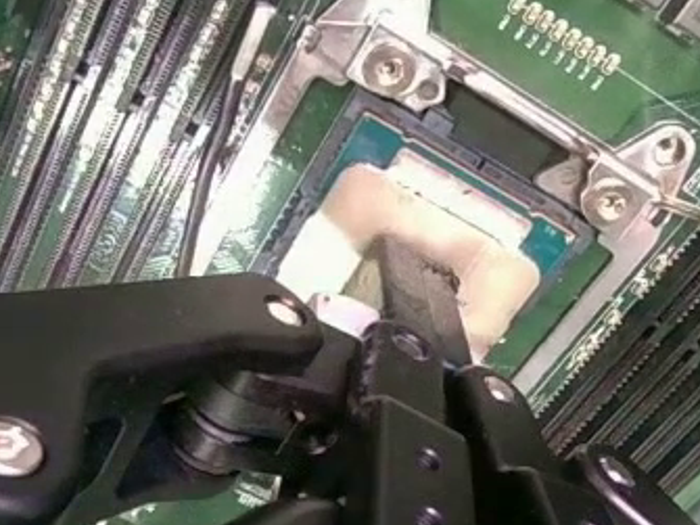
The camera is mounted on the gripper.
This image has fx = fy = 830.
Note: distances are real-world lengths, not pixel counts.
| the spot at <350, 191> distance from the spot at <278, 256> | 2.0 centimeters |
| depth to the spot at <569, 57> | 14.5 centimeters |
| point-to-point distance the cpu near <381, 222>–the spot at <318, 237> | 1.2 centimeters |
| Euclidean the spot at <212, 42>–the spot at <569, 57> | 6.1 centimeters |
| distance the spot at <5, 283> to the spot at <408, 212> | 8.1 centimeters |
